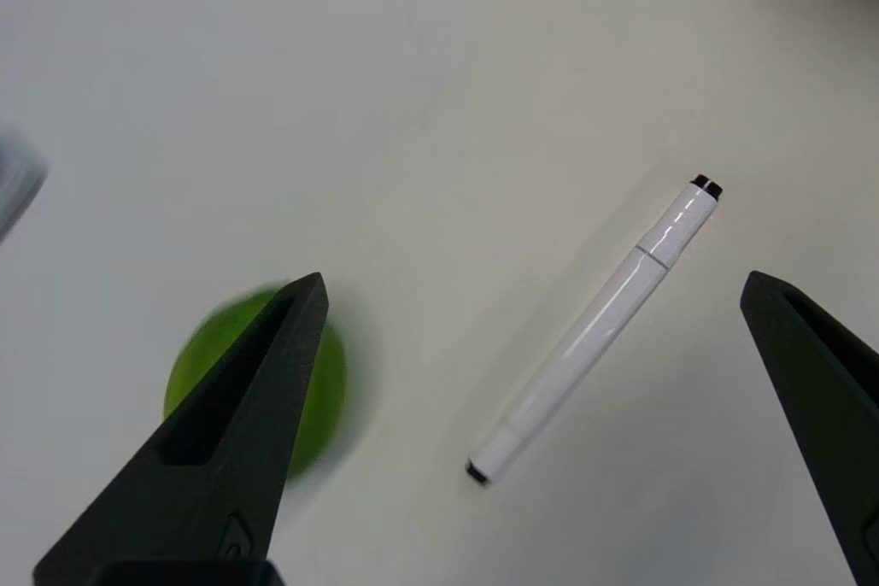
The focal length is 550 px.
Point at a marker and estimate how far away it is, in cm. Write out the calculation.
Pixel: (646, 266)
Endpoints: (476, 480), (712, 181)
Apparent size = √((712 - 476)² + (480 - 181)²) = 381 px
True size ≈ 16.0 cm
Depth = focal length · true size / apparent size = 550 · 16.0 / 381 = 23.1 cm
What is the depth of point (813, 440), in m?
0.094
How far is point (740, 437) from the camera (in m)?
0.222
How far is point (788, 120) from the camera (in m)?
0.216
